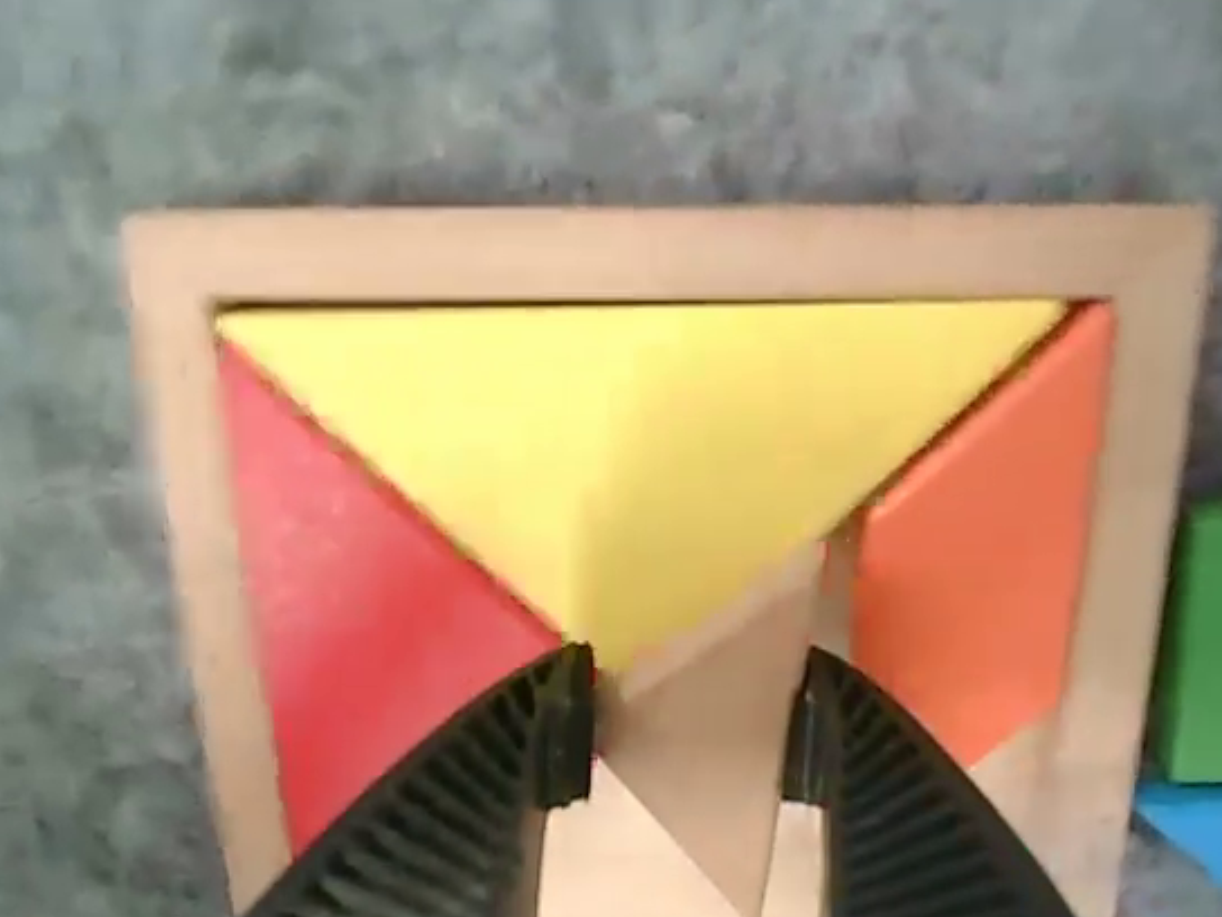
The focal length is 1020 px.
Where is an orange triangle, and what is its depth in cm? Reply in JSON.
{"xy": [976, 567], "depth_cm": 12.3}
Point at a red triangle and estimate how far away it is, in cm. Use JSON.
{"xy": [347, 594], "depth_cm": 13.0}
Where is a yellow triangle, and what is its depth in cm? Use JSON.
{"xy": [639, 434], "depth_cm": 12.1}
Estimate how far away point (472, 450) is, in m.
0.123
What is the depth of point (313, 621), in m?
0.132
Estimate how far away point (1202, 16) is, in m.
0.111
